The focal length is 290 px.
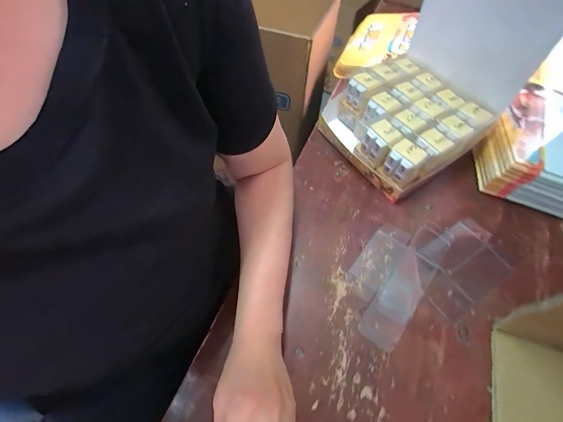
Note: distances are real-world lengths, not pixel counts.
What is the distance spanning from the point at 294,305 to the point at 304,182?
0.666ft

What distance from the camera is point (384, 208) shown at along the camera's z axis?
0.46 metres

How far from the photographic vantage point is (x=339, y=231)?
438 millimetres

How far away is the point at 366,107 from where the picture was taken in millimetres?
484

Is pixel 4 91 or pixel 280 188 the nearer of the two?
pixel 4 91

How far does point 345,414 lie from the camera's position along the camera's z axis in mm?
317

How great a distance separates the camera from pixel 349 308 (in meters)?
0.38

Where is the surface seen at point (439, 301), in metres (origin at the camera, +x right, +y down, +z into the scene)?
(0.210, 0.120, 0.381)

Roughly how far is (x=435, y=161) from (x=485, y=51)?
13.52 inches

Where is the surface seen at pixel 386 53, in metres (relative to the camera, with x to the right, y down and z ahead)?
(0.213, -0.319, 0.583)

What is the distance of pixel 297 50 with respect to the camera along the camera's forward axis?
1.846 ft

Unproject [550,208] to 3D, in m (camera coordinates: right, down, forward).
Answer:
(0.400, -0.004, 0.426)

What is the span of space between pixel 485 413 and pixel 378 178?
12.44 inches

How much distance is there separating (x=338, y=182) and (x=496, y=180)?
0.771 feet

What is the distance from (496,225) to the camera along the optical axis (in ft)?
1.40

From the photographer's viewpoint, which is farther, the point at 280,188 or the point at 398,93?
the point at 398,93

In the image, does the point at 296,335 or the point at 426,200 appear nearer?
the point at 296,335

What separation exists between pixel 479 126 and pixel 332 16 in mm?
411

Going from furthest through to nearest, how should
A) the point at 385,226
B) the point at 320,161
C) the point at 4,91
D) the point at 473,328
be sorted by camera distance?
the point at 320,161 > the point at 385,226 > the point at 473,328 > the point at 4,91

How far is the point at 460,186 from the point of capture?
467 mm

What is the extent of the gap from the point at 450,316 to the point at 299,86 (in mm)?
497

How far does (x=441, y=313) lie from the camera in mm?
374

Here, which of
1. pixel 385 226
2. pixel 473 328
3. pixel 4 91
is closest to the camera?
pixel 4 91
